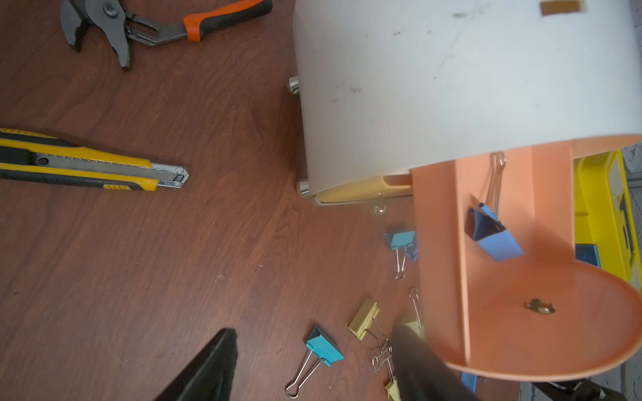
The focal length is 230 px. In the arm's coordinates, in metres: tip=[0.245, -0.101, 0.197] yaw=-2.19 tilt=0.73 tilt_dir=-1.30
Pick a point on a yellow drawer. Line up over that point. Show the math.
Yellow drawer: pixel (361, 189)
Going straight down, the gripper lands at: (235, 264)
Offset right in the picture ≈ 0.051 m
Offset up in the picture ≈ 0.065 m
Picture right, in the arm's axes = (cos(yaw), sin(yaw)) = (cos(-2.19), sin(-2.19)) = (-0.580, -0.814)
Picture up, in the arm's axes = (-sin(yaw), cos(yaw)) = (0.814, -0.580)
Move = offset right × picture right + offset up × picture up = 0.051 × (-0.580, -0.814) + 0.065 × (0.814, -0.580) = (0.023, -0.079) m
Goal = tip + move = (0.245, -0.101) + (0.023, -0.079) = (0.268, -0.180) m
Distance to move = √(0.023² + (-0.079)²) = 0.082 m
Lined up already (within 0.02 m)? 0.082 ≥ 0.02, so no
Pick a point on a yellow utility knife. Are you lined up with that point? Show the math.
Yellow utility knife: pixel (87, 166)
Going straight down, the gripper lands at: (235, 264)
Offset right in the picture ≈ -0.125 m
Offset up in the picture ≈ 0.090 m
Picture right, in the arm's axes = (cos(yaw), sin(yaw)) = (cos(-2.19), sin(-2.19)) = (-0.580, -0.814)
Picture up, in the arm's axes = (-sin(yaw), cos(yaw)) = (0.814, -0.580)
Move = offset right × picture right + offset up × picture up = -0.125 × (-0.580, -0.814) + 0.090 × (0.814, -0.580) = (0.146, 0.050) m
Goal = tip + move = (0.245, -0.101) + (0.146, 0.050) = (0.391, -0.051) m
Distance to move = √(0.146² + 0.050²) = 0.154 m
Lined up (within 0.02 m)? 0.154 ≥ 0.02, so no
